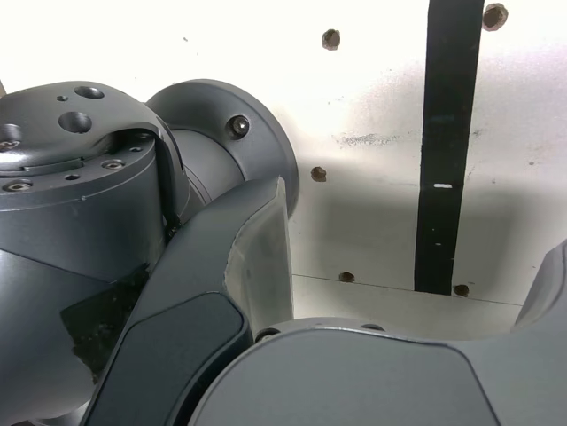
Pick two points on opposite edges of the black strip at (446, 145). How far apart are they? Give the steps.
Physical size ≈ 1.9 cm
Opposite edges: (422, 143), (466, 147)
Size in the image = √((466 − 422)² + (147 − 143)²) = 44 px
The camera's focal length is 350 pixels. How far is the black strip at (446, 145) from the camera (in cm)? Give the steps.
Distance = focal length × physical size / size in the image = 350 × 1.9 / 44 = 15.1 cm
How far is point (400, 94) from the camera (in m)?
0.157
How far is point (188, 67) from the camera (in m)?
0.186
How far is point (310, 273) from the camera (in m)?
0.226
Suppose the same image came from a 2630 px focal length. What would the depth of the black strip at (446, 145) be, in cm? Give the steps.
Distance = focal length × physical size / size in the image = 2630 × 1.9 / 44 = 113.6 cm
